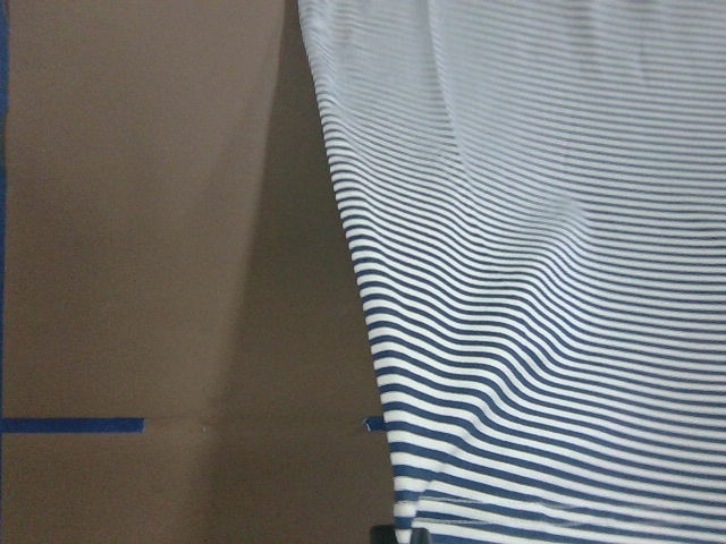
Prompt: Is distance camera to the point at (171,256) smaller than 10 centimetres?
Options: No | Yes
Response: No

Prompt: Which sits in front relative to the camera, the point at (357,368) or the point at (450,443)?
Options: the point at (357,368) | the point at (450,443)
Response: the point at (450,443)

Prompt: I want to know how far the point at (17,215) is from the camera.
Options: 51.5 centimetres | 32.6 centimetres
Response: 32.6 centimetres

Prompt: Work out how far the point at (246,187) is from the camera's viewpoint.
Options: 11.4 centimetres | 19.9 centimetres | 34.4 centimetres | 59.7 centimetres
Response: 34.4 centimetres

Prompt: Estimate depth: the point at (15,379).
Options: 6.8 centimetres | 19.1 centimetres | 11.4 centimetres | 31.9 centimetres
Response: 31.9 centimetres

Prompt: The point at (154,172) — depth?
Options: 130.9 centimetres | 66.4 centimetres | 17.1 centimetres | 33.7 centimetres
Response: 33.7 centimetres

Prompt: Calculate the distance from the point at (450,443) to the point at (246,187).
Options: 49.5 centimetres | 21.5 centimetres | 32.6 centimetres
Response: 21.5 centimetres

